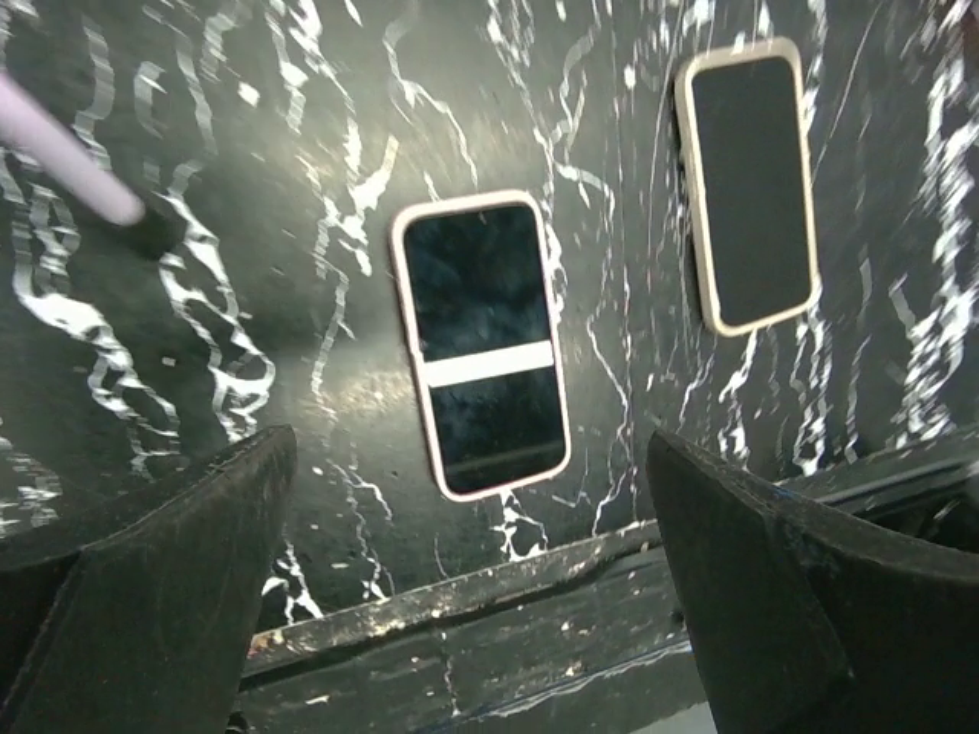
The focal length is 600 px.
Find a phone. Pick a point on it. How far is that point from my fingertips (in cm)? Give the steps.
Where the fingertips would meet: at (470, 445), depth ≈ 14.9 cm
Phone: at (470, 274), depth ≈ 29.4 cm
Forward = object depth - fingertip depth = 29.4 - 14.9 = 14.5 cm
Right of the fingertips ≈ -0.2 cm
Down from the fingertips ≈ -6.6 cm
Straight-line distance = sqrt(forward^2 + right^2 + down^2) = sqrt(14.5^2 + (-0.2)^2 + (-6.6)^2) = 15.9 cm
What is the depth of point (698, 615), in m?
0.118
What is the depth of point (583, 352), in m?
0.334
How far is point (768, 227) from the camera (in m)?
0.343
